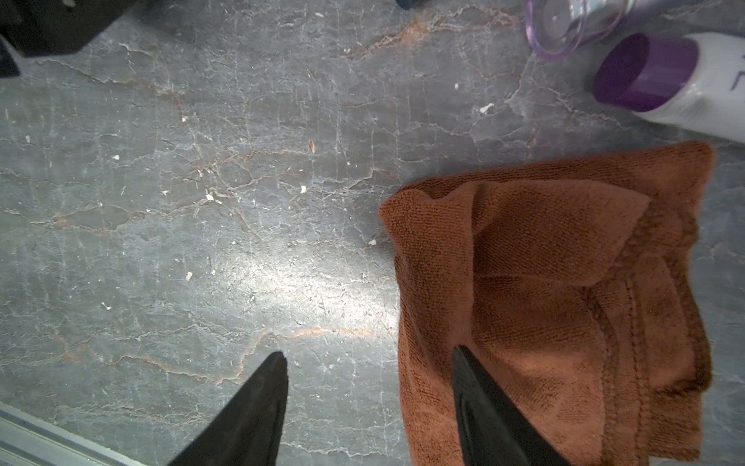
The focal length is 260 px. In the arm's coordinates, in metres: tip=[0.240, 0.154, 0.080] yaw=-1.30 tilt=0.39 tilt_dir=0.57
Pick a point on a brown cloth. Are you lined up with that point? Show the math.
Brown cloth: pixel (541, 256)
Spot straight below the gripper: (382, 303)
Gap right in the picture: about 0.069 m
Gap up in the picture: about 0.039 m
Picture right, in the arm's axes = (cos(yaw), sin(yaw)) = (cos(-1.30), sin(-1.30)) = (0.267, -0.964)
Picture up, in the arm's axes = (-sin(yaw), cos(yaw)) = (0.964, 0.267)
Move = gap right * picture right + gap up * picture up = 0.069 * (0.267, -0.964) + 0.039 * (0.964, 0.267) = (0.056, -0.056) m
Goal = tip + move = (0.240, 0.154) + (0.056, -0.056) = (0.296, 0.098) m
Length of the move = sqrt(0.056^2 + (-0.056)^2) = 0.079 m
Lined up (within 0.02 m)? 0.079 >= 0.02, so no
